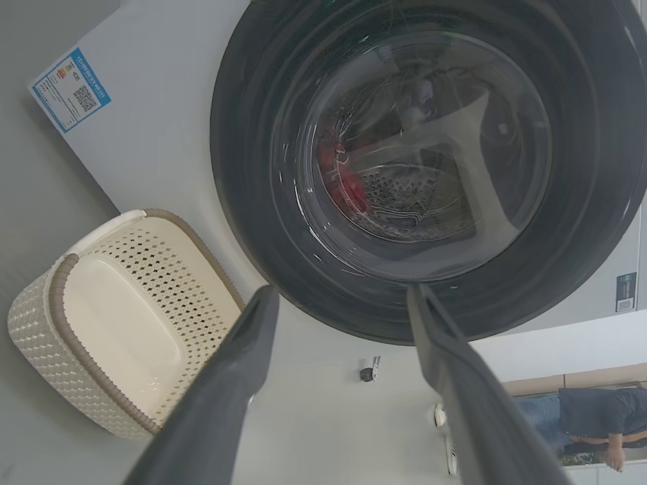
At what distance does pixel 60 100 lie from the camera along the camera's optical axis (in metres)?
0.387

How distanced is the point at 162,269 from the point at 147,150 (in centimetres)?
16.2

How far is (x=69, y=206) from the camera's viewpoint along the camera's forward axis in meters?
0.442

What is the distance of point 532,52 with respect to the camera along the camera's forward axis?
12.14 inches

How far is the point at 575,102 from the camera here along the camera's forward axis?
0.310 m

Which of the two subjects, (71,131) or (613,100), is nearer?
(613,100)

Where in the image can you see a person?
(612,417)

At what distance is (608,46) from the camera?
273 mm

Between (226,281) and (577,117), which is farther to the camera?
(226,281)

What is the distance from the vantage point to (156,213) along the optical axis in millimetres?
429

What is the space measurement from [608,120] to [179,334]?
595mm

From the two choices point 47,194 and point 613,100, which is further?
point 47,194

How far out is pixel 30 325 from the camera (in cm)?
32.3

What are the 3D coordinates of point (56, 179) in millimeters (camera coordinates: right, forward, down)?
(-345, 429, -81)

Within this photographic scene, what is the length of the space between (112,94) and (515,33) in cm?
42.9

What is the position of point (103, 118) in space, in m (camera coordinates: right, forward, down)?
(-0.258, 0.393, -0.145)

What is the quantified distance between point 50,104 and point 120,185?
11.5cm

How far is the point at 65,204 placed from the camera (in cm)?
43.9
